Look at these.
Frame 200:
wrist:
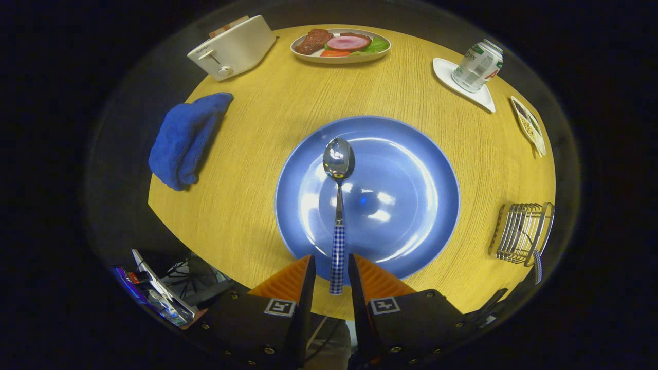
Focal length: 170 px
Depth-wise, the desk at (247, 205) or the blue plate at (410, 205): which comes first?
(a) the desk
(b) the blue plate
b
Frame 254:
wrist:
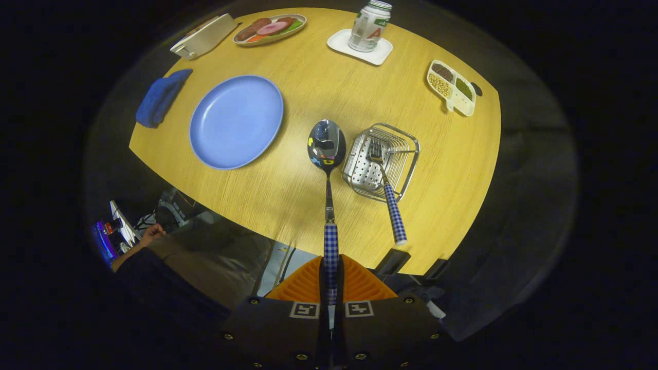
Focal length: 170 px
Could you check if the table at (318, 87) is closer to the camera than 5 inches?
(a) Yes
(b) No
b
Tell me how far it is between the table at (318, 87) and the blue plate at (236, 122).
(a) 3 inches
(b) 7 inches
b
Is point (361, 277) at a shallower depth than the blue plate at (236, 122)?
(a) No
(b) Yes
b
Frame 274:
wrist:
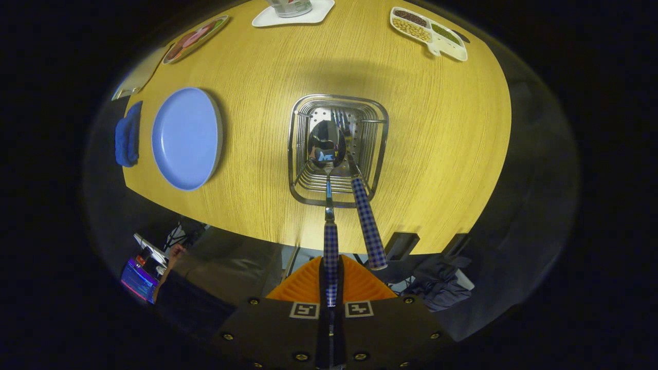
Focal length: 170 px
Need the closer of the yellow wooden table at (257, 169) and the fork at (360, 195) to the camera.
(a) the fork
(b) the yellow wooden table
a
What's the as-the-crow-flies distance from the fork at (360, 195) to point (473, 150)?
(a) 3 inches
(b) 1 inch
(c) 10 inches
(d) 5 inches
c
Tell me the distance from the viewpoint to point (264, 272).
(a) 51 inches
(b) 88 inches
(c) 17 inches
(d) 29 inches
c
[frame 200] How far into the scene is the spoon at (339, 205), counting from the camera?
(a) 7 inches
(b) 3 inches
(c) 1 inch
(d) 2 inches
a
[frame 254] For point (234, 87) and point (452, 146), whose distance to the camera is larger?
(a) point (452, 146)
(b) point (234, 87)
a
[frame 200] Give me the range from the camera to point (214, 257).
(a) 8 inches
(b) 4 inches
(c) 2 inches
a
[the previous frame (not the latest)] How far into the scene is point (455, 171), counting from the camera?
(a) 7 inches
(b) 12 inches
b
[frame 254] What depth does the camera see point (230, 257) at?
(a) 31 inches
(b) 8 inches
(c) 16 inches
c
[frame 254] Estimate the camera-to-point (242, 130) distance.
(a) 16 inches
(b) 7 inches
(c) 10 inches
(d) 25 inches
c
